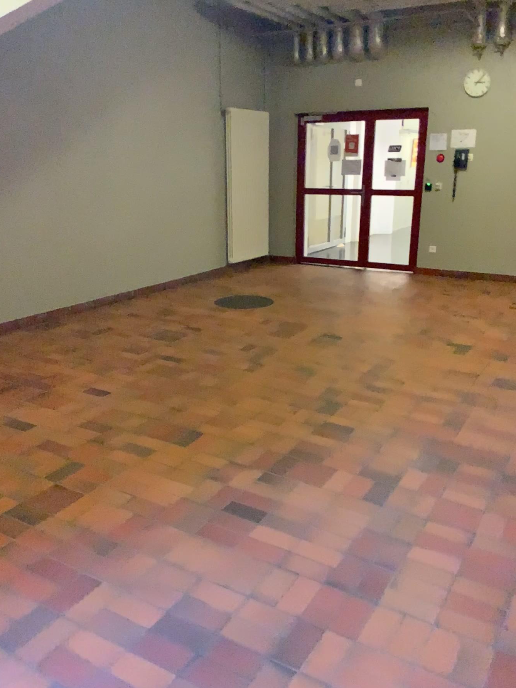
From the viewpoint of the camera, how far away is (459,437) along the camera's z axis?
3478 millimetres

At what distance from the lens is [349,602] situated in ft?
7.18

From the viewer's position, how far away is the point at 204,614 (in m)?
2.13

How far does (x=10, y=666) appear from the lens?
6.28 feet

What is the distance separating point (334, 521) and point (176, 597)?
0.79 meters

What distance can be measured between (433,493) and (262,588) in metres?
1.05

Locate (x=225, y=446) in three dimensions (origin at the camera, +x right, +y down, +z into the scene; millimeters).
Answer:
(-180, 564, 3370)

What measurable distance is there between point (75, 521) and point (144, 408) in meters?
1.25

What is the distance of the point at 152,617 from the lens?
83.4 inches

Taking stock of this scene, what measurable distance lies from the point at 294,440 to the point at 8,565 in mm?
1615

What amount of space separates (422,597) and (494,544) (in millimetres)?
486

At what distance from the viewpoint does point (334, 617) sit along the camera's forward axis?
2.12 metres

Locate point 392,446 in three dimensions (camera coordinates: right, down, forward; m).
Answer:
(0.74, 0.56, 3.38)

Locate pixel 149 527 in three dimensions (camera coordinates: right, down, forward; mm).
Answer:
(-461, 785, 2631)

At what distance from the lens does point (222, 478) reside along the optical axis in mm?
3034

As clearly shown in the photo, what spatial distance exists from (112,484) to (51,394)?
1340 millimetres

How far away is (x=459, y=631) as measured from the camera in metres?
2.07

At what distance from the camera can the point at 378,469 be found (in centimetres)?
313
